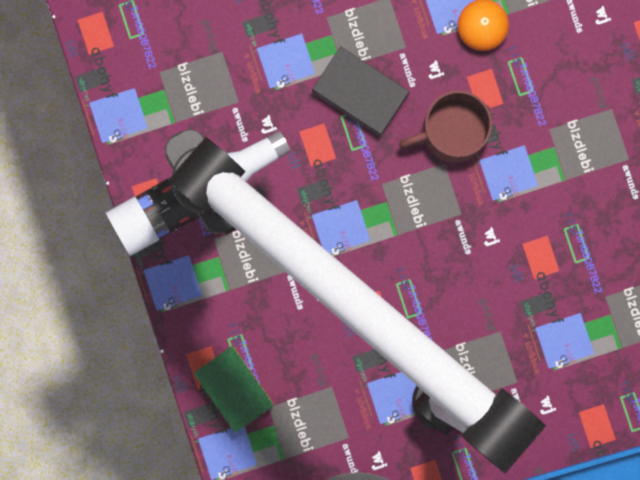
Q: What is the depth value of the box near [360, 91]?
A: 2.94 m.
Q: Out of the point at [71, 96] and the point at [445, 139], which one is the farther away?
A: The point at [71, 96].
Q: i need the depth for the mug near [454, 127]
A: 2.97 m.
Q: Estimate how far from the lens the sponge near [233, 389] is.
A: 2.92 m.
Q: Let me know how far beyond the point at [334, 247] the point at [97, 373] sits along the viewing direction.
A: 0.69 m.
Q: Give me the direct distance from the mug near [454, 127] to the point at [134, 235].
A: 0.50 m.
Q: Estimate depth: the point at [285, 240].
A: 2.37 m.
